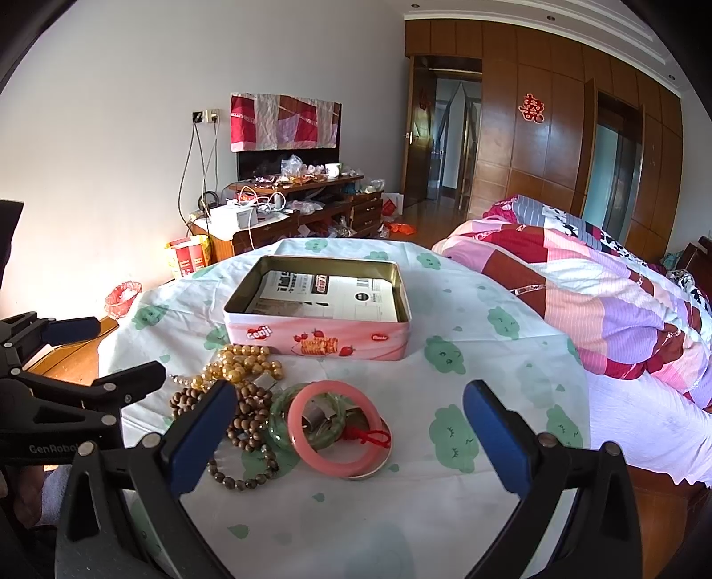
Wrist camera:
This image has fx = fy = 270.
**Where along the depth axis is point (457, 466), counting from the camera (inches)? Format: JSON**
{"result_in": 6.8}

**which one is more distant the tablecloth at pixel (446, 503) or the open Genji tin at pixel (320, 340)
Format: JSON**
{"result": "open Genji tin"}

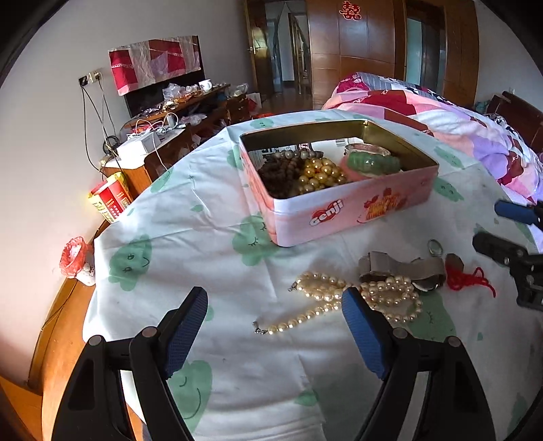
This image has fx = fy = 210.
**Where along the depth axis is the silver watch at pixel (404, 267), counting from the camera (inches)? Format: JSON**
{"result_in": 5.2}

**which one is more distant point (389, 86) or the pink tin at pixel (342, 212)
Format: JSON**
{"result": "point (389, 86)"}

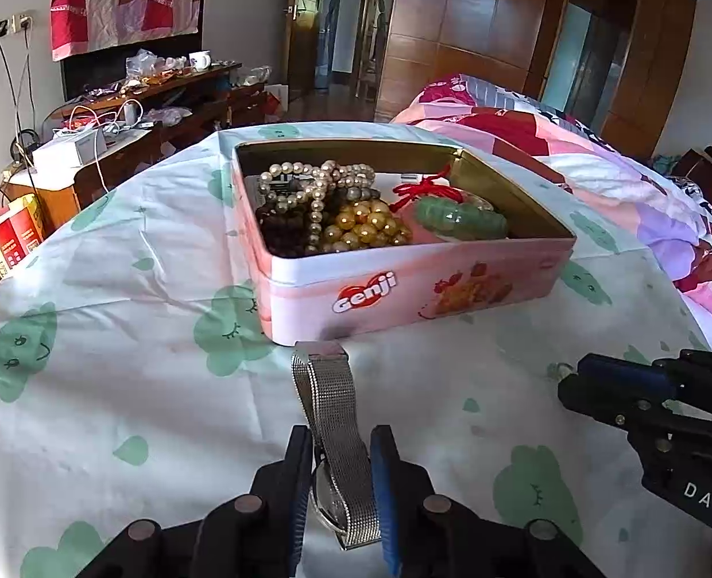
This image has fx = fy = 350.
**Where along the depth axis is the pink Genji tin at pixel (393, 294), counting from the camera (inches)? Format: JSON**
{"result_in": 6.3}

**which one is more distant point (174, 202) or point (515, 475)
Format: JSON**
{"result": "point (174, 202)"}

